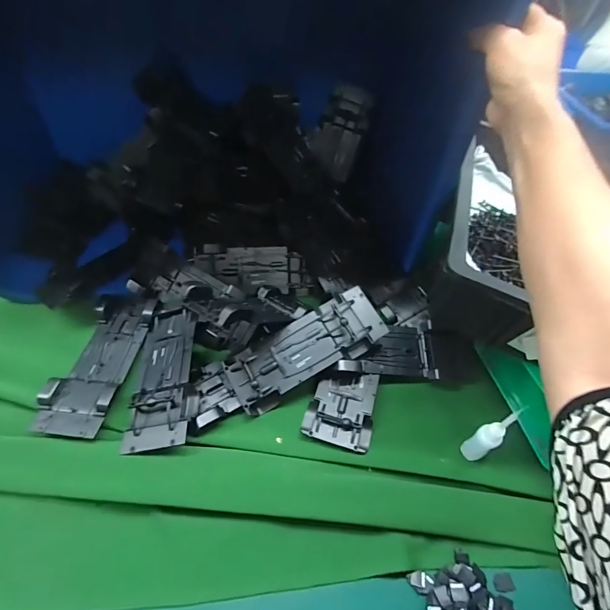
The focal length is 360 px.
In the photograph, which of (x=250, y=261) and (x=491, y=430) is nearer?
(x=491, y=430)

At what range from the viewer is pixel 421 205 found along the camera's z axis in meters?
0.604

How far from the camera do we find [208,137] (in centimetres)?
55.2

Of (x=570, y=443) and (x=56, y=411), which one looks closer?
(x=570, y=443)

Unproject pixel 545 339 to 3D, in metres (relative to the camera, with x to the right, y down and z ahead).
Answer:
(0.162, 0.023, 0.246)

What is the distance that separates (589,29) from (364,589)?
1698 millimetres

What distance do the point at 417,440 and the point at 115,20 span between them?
79.9cm

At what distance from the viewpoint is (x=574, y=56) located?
1.244 meters

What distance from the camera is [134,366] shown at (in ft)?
1.457

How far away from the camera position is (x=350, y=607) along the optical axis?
337 mm

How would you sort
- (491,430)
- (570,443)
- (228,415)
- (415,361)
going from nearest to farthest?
(570,443) < (491,430) < (228,415) < (415,361)

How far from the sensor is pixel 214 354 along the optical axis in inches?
19.33

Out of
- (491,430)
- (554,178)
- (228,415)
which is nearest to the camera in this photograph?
(554,178)

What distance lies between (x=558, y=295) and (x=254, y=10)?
0.529 meters

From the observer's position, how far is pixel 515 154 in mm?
301

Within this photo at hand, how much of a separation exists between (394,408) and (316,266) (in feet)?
0.766

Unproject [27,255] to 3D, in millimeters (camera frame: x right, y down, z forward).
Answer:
(-379, -68, 497)

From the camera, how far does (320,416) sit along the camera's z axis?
413mm

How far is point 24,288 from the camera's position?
492 mm

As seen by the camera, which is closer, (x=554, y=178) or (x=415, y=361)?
(x=554, y=178)

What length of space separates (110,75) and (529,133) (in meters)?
0.651

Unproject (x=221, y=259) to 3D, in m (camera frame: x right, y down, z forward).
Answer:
(-0.117, -0.064, 0.512)

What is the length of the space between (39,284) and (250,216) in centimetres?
31.5
